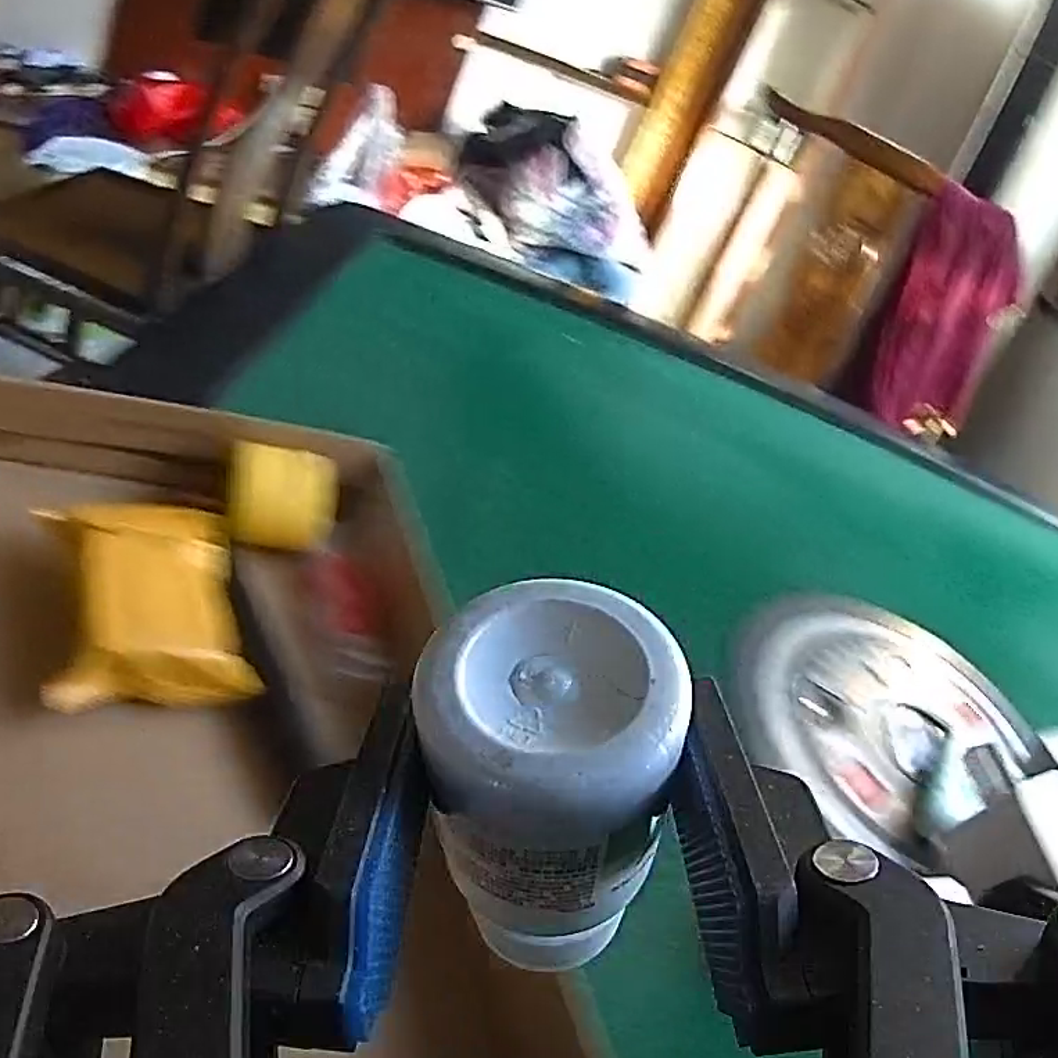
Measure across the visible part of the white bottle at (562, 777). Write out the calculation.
Actual size: about 3.1 cm
Edges: (418, 740), (666, 804)
Size in pixels = sqrt((666 - 418)^2 + (804 - 740)^2) = 256 px
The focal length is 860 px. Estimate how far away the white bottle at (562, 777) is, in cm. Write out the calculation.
Depth = focal length * actual size / size in pixels = 860 * 3.1 / 256 = 10.4 cm
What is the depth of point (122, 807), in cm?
21.7
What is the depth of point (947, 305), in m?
1.26
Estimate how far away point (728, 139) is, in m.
2.09
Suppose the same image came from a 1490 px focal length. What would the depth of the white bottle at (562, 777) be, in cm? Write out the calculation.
Depth = focal length * actual size / size in pixels = 1490 * 3.1 / 256 = 18.0 cm
